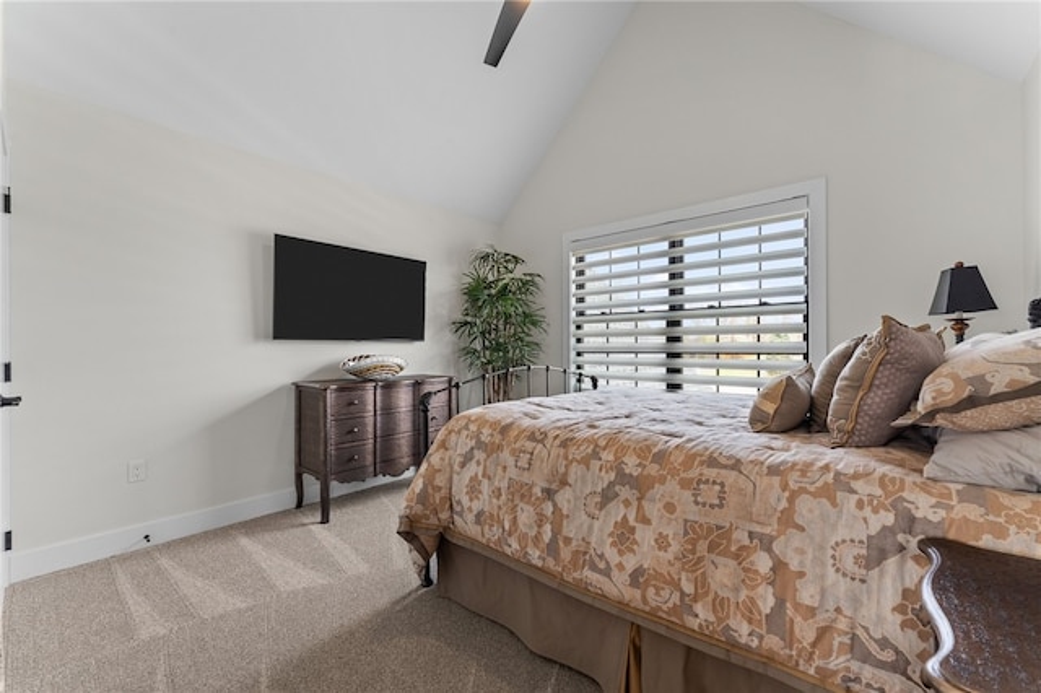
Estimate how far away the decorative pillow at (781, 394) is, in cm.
162.4
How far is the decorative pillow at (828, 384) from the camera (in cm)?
163.9
